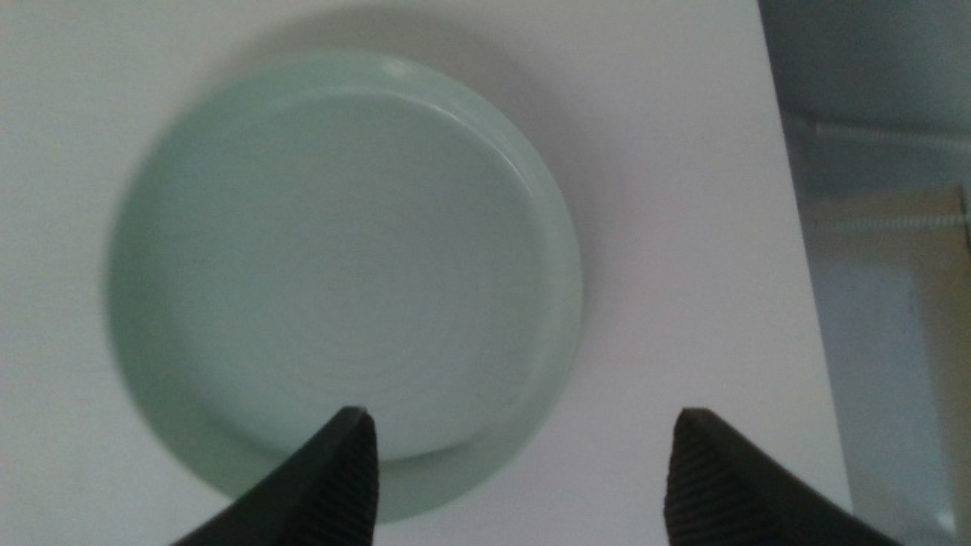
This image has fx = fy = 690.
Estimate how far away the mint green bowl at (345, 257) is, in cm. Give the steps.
Physical span ≈ 18.5 cm
Edge pixels: (115, 240), (578, 322)
Apparent span = √((578 - 115)² + (322 - 240)²) = 470 px
Depth = focal length · physical span / apparent span = 690 · 18.5 / 470 = 27.2 cm
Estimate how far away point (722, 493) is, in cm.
9.6
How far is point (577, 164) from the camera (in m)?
0.273
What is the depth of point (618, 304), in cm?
27.9
